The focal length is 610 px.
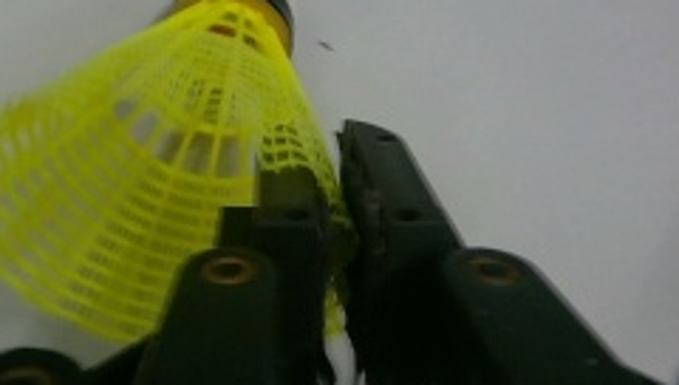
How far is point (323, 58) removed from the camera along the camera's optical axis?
0.145 metres

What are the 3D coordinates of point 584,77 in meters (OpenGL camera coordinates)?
(0.060, 0.029, -0.158)

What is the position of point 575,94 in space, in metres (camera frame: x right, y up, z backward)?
(0.057, 0.024, -0.156)

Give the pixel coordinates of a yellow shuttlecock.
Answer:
(137, 174)

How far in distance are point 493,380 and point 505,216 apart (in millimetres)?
85

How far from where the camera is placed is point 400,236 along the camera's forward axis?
7.5cm

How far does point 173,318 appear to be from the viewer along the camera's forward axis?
2.40 inches

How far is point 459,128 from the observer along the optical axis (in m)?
0.146

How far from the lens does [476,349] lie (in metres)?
0.064

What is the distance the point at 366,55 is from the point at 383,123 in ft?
0.059

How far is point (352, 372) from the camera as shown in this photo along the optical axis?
0.404 feet

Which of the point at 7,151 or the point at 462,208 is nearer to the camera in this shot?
the point at 7,151

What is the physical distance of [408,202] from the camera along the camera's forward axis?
8.1 cm

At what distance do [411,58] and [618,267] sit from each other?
6.6 cm

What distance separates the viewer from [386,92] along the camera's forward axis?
145mm

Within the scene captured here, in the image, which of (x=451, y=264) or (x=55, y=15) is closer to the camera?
(x=451, y=264)

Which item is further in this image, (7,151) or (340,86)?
(340,86)
